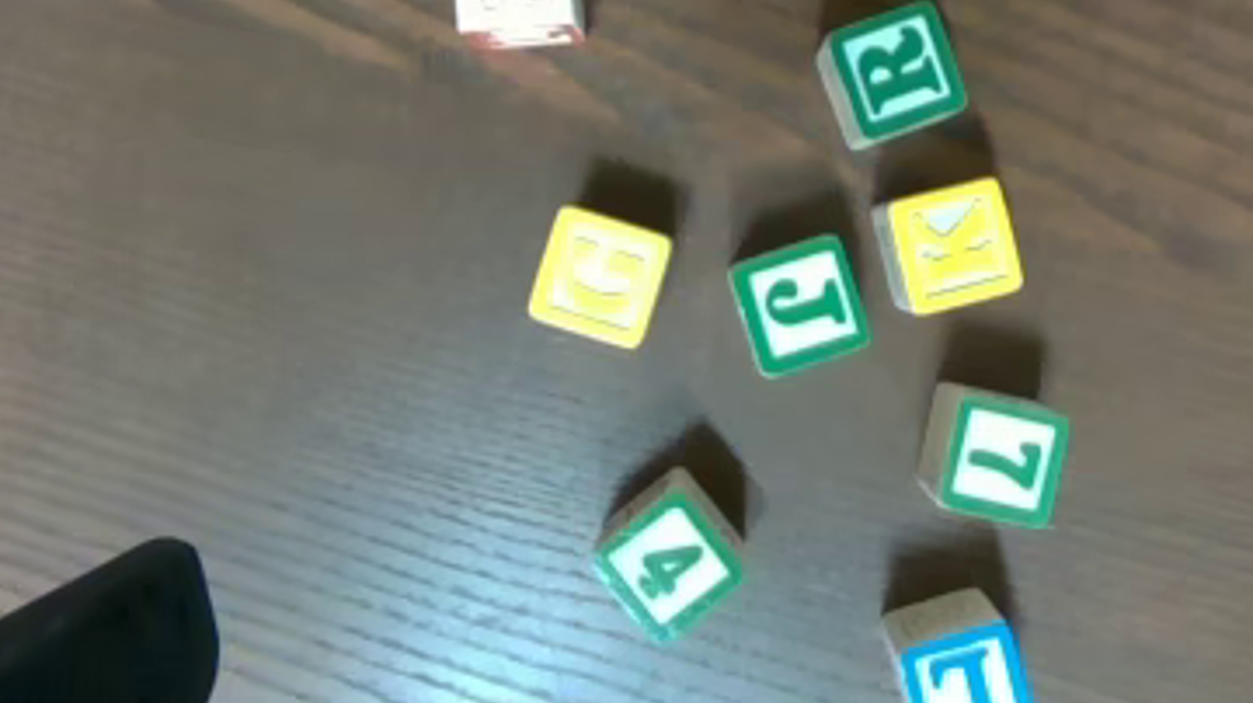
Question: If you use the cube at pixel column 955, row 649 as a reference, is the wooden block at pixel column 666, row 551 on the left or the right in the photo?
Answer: left

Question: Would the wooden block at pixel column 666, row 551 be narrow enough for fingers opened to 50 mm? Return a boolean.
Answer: True

